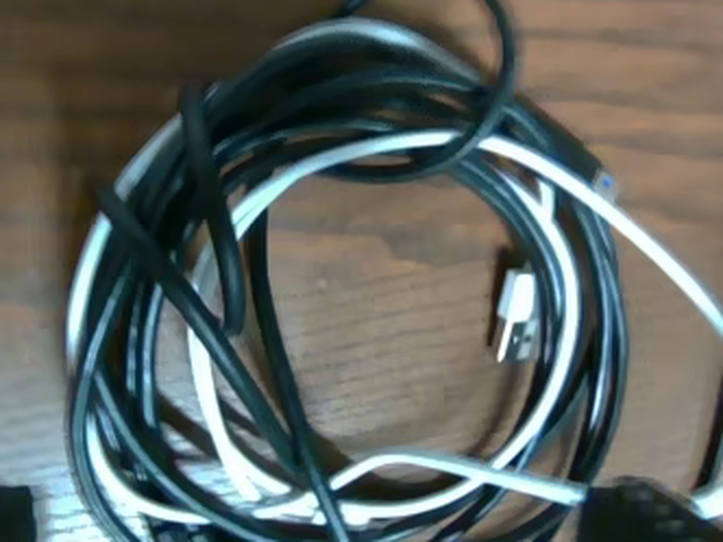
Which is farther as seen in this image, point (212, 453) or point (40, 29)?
point (212, 453)

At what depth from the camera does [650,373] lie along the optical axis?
23.3 centimetres

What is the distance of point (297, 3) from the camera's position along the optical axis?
177mm

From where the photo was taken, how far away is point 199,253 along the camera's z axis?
0.541 ft

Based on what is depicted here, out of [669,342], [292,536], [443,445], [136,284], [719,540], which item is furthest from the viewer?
[669,342]

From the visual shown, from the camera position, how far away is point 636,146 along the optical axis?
222 millimetres

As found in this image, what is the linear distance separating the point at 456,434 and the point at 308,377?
0.05 meters

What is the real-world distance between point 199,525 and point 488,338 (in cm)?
9.6

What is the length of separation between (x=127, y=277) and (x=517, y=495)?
0.14 meters

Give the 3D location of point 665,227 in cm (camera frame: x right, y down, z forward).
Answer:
(9.5, -1.4, 22.9)

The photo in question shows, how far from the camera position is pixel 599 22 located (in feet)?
0.69

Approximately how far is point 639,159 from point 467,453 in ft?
0.34

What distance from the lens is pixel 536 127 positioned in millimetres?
188

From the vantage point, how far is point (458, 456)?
0.629 feet

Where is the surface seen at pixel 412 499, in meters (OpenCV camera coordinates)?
(0.013, 0.061, 0.189)

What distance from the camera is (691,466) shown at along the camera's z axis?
244 millimetres

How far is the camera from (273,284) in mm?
182

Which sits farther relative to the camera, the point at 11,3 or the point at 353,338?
the point at 353,338

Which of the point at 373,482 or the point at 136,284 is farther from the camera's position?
the point at 373,482

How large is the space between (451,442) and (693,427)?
0.09 m

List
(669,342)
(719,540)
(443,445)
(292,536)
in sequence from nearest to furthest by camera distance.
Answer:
(719,540) < (292,536) < (443,445) < (669,342)

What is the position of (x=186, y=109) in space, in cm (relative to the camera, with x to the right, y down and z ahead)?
(-3.3, -3.0, 13.1)

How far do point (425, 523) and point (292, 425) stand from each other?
54mm
